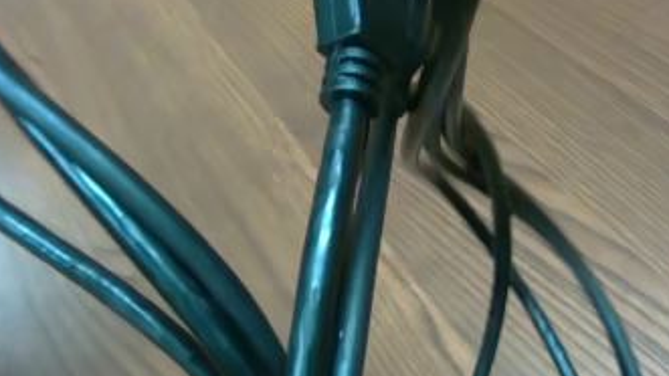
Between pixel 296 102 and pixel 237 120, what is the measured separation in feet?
0.174

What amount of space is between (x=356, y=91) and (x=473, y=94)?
440 millimetres

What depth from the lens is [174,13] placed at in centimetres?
69.3

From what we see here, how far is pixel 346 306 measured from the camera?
3.47 inches

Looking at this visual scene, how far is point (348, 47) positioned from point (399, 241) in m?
0.361

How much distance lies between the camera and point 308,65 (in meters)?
0.590

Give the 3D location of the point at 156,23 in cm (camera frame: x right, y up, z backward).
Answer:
(-18.5, 17.1, -69.1)

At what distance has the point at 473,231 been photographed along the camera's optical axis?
0.440m

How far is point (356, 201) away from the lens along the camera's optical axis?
0.307 ft

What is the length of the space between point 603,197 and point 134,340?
0.336 m

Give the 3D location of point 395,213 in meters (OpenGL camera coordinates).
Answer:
(0.043, -0.018, -0.468)

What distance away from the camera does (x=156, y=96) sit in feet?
2.026

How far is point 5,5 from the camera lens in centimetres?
79.8

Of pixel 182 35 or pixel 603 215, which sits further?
pixel 182 35

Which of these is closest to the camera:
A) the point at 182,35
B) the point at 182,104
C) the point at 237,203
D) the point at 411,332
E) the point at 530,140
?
the point at 411,332

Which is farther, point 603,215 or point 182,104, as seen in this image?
point 182,104

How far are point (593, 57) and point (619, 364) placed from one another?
0.257m

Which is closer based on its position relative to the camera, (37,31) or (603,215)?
(603,215)

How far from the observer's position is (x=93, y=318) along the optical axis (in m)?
0.479

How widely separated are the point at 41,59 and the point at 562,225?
0.564m

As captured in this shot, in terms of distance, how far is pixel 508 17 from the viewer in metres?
0.564

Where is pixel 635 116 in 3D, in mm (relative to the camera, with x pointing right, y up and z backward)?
(214, 51, -468)

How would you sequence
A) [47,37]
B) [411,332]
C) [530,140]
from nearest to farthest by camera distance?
[411,332], [530,140], [47,37]
